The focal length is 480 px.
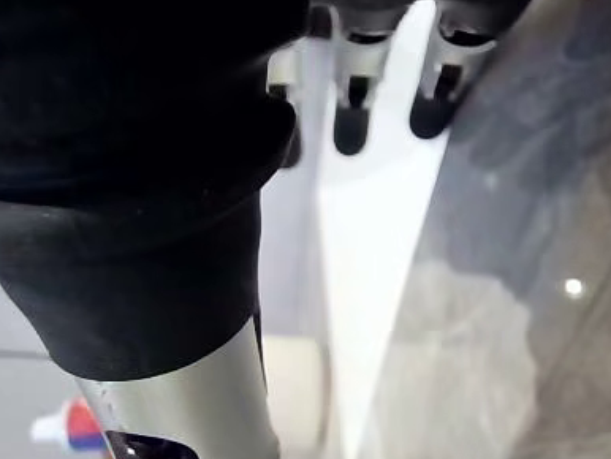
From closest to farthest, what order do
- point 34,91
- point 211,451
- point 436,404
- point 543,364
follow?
point 34,91 < point 211,451 < point 543,364 < point 436,404

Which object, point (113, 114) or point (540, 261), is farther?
point (540, 261)

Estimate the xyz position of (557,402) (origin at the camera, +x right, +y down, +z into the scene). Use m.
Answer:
(0.049, 0.034, 0.091)

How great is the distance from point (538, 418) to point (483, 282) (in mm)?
36

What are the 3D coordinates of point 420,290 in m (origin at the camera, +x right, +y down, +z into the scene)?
(0.042, 0.022, 0.171)

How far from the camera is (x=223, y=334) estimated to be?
2.57 inches

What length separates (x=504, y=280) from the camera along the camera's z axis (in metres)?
0.112

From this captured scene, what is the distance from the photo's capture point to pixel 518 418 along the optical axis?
0.102m

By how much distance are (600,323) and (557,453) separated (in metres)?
0.030

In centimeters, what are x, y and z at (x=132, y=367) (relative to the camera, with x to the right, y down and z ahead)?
(-2.2, 1.8, 6.3)

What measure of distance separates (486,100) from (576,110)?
0.132 ft

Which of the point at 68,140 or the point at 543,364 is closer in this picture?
the point at 68,140

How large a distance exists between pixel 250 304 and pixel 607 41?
76 mm

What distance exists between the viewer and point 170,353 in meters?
0.063

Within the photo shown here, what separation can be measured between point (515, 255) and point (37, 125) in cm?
9.7

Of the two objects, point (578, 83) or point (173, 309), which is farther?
point (578, 83)

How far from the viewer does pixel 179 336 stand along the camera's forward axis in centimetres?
6.2

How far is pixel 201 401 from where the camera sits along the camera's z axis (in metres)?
0.066

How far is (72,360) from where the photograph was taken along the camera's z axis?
0.211ft

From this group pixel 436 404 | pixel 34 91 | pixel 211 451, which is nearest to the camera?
pixel 34 91

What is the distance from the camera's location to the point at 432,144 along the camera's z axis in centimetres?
16.6

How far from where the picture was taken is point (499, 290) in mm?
114
